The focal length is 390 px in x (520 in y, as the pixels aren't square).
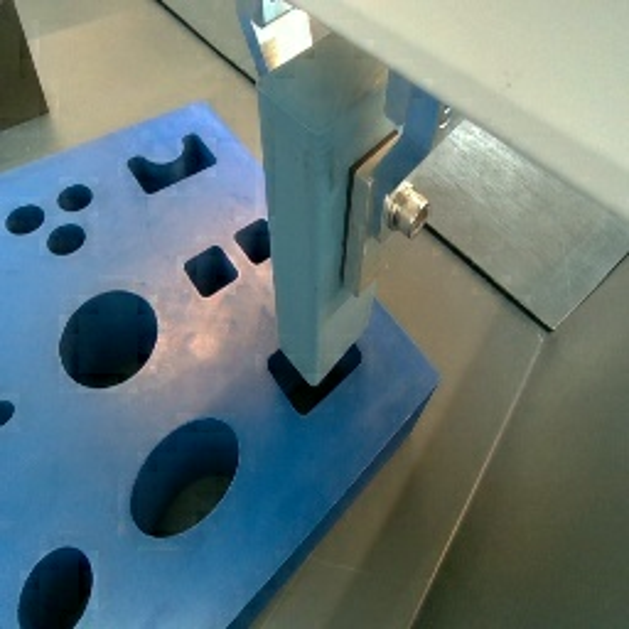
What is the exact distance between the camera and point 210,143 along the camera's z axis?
26.2 cm

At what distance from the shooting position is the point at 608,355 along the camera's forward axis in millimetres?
208

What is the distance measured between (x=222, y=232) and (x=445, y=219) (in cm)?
19.0

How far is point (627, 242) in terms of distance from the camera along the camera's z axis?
0.27 m

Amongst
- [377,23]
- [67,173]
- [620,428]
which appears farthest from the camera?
[67,173]

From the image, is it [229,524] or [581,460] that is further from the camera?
[581,460]

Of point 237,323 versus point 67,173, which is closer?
point 237,323

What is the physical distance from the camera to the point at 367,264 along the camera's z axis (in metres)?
0.13

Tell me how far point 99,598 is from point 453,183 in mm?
308

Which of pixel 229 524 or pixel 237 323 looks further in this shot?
pixel 237 323

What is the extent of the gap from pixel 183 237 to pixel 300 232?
0.382ft

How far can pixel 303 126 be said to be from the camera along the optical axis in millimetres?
99

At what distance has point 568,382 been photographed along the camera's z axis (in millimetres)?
221

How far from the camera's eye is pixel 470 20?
6.3 centimetres

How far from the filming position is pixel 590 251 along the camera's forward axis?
0.27 metres

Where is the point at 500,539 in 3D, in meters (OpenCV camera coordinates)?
(0.090, 0.078, 0.179)

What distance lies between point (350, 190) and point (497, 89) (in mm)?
58

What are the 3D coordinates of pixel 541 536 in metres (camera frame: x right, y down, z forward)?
(0.098, 0.069, 0.159)

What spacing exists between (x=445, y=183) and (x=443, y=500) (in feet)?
0.64

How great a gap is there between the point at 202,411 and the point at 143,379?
3.0 cm

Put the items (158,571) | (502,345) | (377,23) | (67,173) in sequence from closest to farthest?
(377,23) < (158,571) < (67,173) < (502,345)

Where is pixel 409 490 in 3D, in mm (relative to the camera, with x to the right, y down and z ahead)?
(57, 73, 216)

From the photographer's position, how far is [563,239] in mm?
281
